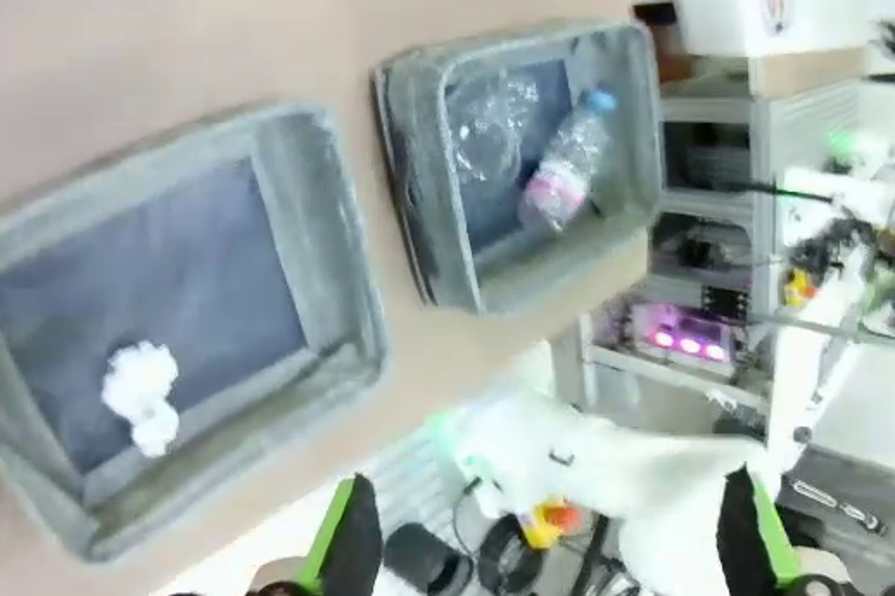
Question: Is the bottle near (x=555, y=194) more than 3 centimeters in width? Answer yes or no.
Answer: yes

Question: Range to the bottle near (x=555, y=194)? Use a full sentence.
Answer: The bottle near (x=555, y=194) has a depth from the camera of 59.9 centimeters.

